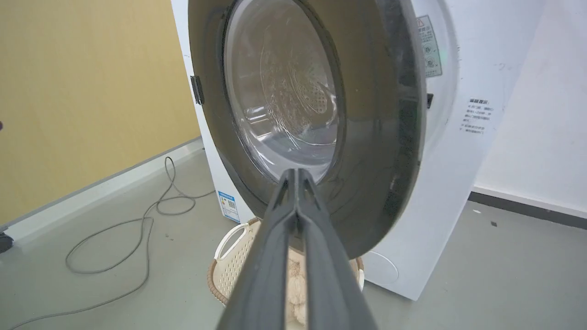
For my depth test, please say which of the machine near (458,173) and the basket near (229,256) is the farther object.
Answer: the basket
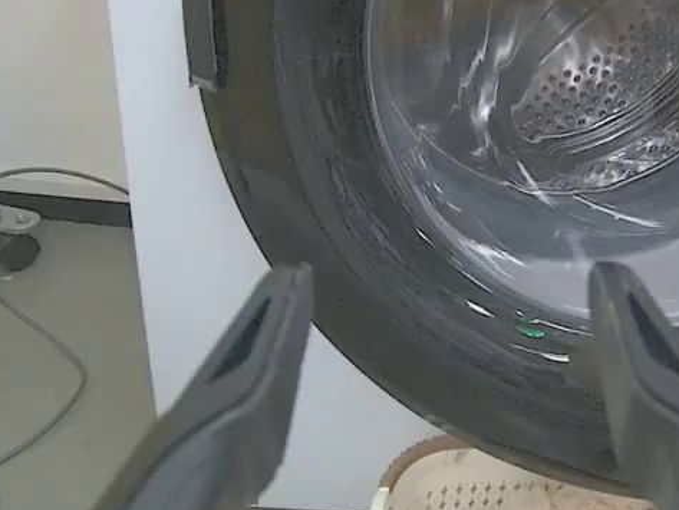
For my depth test, please say which of the surface at (86,194) and the surface at (274,118) is the farther object.
Answer: the surface at (86,194)
